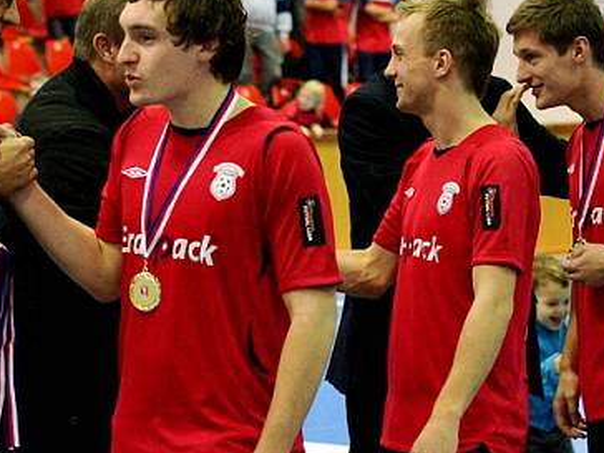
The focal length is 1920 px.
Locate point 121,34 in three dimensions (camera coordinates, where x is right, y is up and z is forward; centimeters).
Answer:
(-48, 51, 509)

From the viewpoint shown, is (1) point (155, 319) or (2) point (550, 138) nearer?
(1) point (155, 319)

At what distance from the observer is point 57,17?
73.8 ft

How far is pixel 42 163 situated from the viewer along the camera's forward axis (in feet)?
16.6

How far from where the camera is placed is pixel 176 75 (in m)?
4.21

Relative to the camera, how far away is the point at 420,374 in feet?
16.1

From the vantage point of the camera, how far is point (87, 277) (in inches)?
173

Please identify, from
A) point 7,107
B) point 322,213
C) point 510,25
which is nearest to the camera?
point 322,213

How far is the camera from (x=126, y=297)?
434 centimetres

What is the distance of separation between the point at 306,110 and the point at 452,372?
16201mm

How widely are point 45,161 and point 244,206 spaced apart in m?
1.04

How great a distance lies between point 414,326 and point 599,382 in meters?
0.75

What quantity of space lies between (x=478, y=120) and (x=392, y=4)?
2052 centimetres

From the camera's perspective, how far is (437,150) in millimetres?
4983

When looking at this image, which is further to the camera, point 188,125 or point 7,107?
point 7,107

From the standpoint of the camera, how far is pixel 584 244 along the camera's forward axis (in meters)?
5.32

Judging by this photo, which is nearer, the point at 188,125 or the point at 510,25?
the point at 188,125

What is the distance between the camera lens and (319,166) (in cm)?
427

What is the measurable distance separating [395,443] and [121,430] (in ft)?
2.98

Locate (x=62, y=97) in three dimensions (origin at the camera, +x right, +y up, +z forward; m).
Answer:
(-0.65, 0.35, 5.19)

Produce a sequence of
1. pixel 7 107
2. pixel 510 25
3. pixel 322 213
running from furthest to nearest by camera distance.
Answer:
pixel 7 107 → pixel 510 25 → pixel 322 213

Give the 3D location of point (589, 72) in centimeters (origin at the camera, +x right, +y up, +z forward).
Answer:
(80, 43, 540)

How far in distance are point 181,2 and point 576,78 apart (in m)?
1.58
